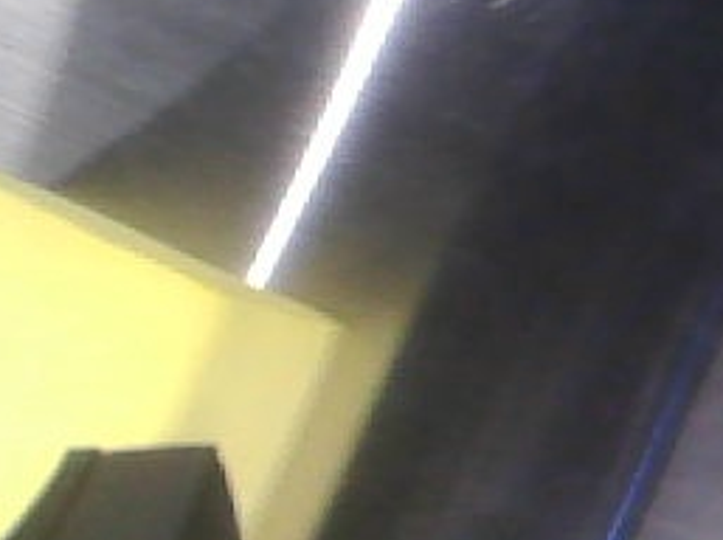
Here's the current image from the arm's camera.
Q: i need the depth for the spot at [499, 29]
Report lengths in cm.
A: 22.5
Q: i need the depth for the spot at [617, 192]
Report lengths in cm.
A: 22.0
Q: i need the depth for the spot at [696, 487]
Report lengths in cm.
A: 21.4
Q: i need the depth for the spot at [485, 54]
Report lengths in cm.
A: 22.5
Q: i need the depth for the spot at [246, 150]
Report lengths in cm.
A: 23.0
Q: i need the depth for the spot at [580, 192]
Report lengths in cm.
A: 22.1
